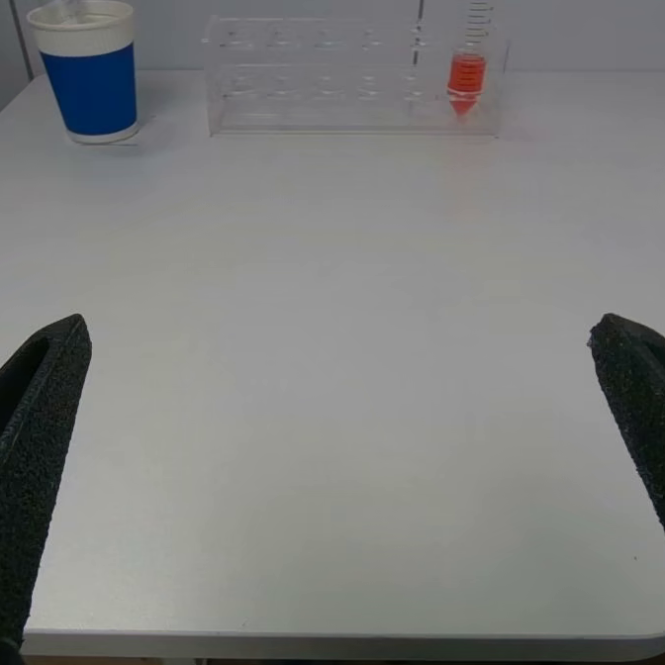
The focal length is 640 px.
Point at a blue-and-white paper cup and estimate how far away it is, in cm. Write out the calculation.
Location: (85, 30)
Opposite edges: (48, 73), (135, 69)
Span in the image = sqrt((135 - 48)**2 + (73 - 69)**2) = 87 px
Physical span ~ 6.6 cm
Depth = focal length * physical span / span in the image = 640 * 6.6 / 87 = 48.6 cm
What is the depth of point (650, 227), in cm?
41.2
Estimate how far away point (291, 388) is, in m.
0.30
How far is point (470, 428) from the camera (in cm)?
28.0
